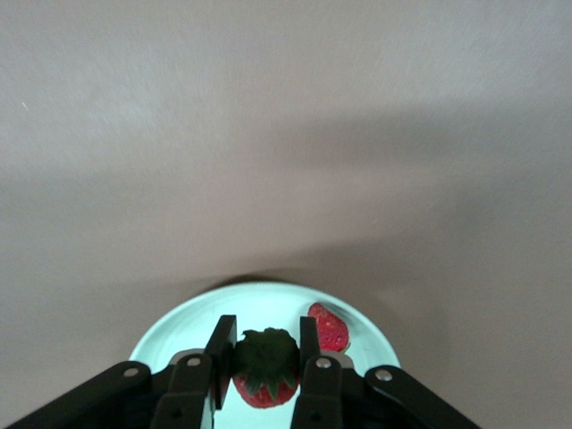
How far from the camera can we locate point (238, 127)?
0.707 feet

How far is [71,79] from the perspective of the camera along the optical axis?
205 millimetres

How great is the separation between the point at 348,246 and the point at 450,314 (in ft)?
0.317

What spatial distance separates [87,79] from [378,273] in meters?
0.225

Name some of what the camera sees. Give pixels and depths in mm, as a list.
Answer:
- plate [179,332]: 245 mm

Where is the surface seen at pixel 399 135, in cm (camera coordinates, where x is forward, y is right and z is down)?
(22.0, 7.1, -5.3)

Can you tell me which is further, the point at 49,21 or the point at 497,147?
the point at 497,147

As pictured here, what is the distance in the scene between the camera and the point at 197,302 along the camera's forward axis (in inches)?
8.88

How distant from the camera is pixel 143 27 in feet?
0.650

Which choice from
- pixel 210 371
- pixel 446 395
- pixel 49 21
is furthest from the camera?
pixel 446 395

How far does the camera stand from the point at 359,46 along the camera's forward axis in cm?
20.5

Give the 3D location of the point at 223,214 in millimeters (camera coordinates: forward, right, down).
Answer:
(230, -43, -3)

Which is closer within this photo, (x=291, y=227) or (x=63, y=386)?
(x=291, y=227)

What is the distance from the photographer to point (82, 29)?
198mm

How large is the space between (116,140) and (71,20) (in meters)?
0.069

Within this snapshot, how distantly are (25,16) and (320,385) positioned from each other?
24.6 cm

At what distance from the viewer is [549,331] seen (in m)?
0.264

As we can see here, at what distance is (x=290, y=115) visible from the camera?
21.4cm
